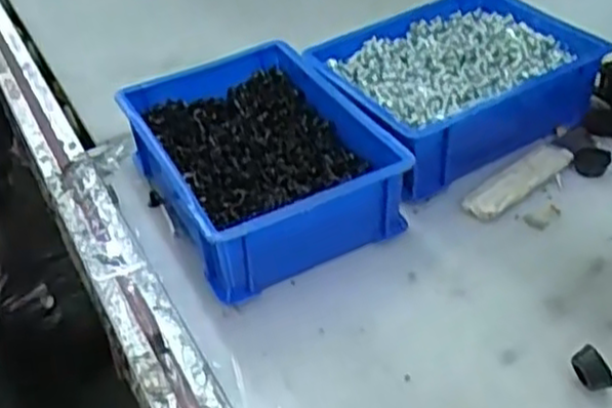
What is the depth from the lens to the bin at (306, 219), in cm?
56.1
